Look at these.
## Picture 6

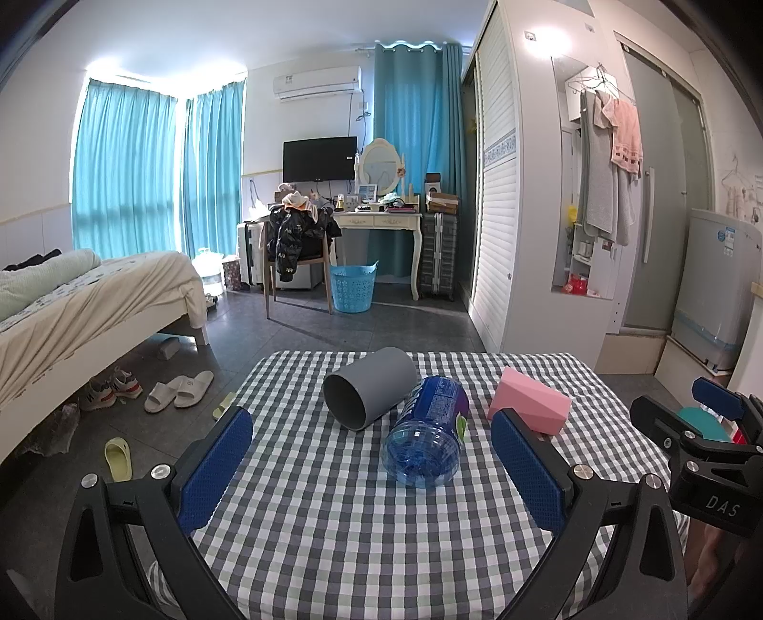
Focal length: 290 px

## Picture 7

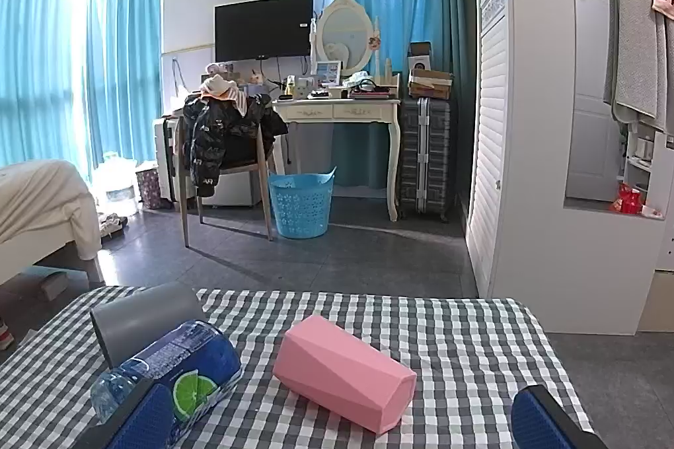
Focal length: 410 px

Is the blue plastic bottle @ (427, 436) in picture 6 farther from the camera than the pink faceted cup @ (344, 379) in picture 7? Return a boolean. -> False
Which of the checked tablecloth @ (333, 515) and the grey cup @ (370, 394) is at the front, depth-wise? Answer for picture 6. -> The checked tablecloth.
